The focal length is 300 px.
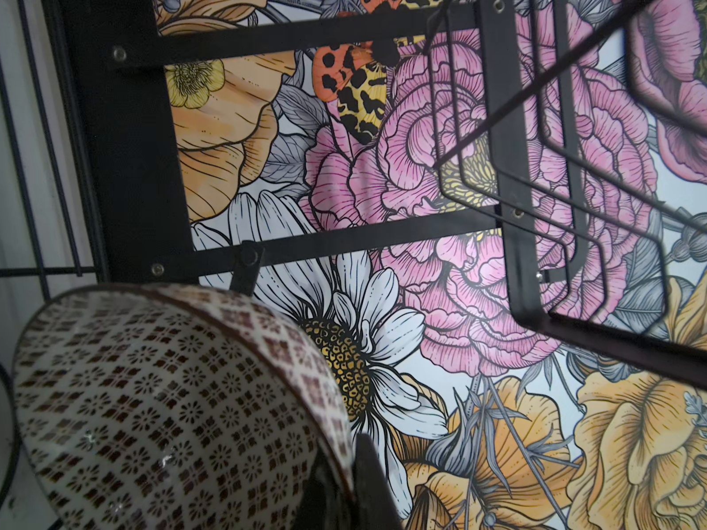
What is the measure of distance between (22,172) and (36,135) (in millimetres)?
20

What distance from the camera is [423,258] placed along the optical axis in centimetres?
29.5

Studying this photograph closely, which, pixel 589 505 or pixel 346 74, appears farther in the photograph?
pixel 589 505

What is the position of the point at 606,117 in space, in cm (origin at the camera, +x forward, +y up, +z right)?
(31.2, 13.8, 25.2)

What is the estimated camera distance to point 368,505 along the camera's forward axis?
62 mm

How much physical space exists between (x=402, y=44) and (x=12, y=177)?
0.968 ft

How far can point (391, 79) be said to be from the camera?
0.287 m

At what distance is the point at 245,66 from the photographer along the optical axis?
27.5cm

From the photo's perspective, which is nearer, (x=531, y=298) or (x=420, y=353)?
(x=531, y=298)

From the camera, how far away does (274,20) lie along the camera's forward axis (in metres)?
0.277

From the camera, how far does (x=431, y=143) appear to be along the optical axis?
0.961ft

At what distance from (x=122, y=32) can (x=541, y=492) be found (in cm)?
49.0

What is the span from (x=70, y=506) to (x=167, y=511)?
0.032 m

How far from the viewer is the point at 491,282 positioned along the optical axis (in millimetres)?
303

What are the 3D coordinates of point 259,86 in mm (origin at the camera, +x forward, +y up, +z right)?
(276, 151, -86)

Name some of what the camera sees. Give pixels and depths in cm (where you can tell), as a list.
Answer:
- dish rack (136,137): 14.4 cm
- black-and-white bowl (160,413)

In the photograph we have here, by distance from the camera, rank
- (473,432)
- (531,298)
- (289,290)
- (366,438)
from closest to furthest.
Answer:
(366,438), (531,298), (289,290), (473,432)

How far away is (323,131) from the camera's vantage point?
28.2 cm
